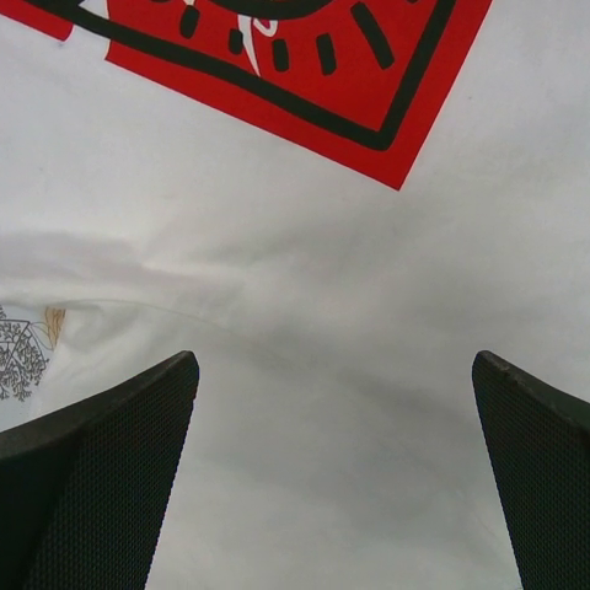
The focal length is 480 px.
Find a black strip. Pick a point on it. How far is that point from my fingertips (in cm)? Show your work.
Where the fingertips would meet: pixel (333, 362), depth ≈ 14.9 cm
Black strip: pixel (326, 48), depth ≈ 18.0 cm
Forward = object depth − fingertip depth = 18.0 − 14.9 = 3.1 cm
Right of the fingertips ≈ -0.3 cm
Down from the fingertips ≈ -11.3 cm
Straight-line distance = √(forward² + right² + down²) = √(3.1² + (-0.3)² + (-11.3)²) = 11.7 cm
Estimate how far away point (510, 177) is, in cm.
17.6
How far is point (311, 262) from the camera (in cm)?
19.8
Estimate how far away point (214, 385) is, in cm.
21.8
